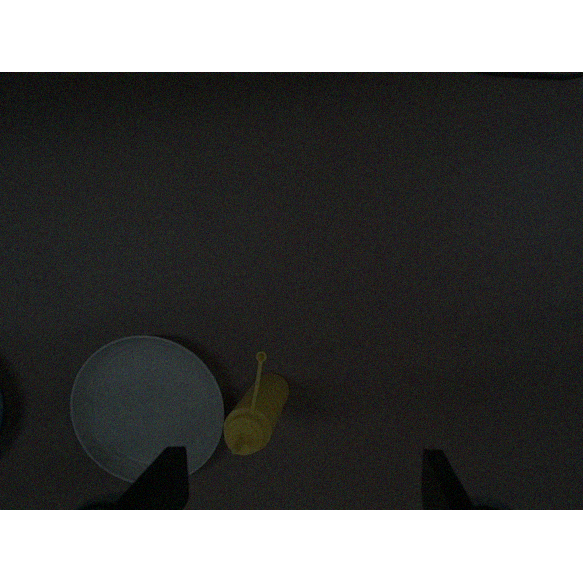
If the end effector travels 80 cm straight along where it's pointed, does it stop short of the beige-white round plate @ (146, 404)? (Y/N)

N

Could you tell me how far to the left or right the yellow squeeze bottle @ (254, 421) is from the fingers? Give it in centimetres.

6.3 to the left

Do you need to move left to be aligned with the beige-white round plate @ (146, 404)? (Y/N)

Y

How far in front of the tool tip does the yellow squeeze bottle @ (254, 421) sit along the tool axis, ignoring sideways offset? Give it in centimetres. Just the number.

21.0

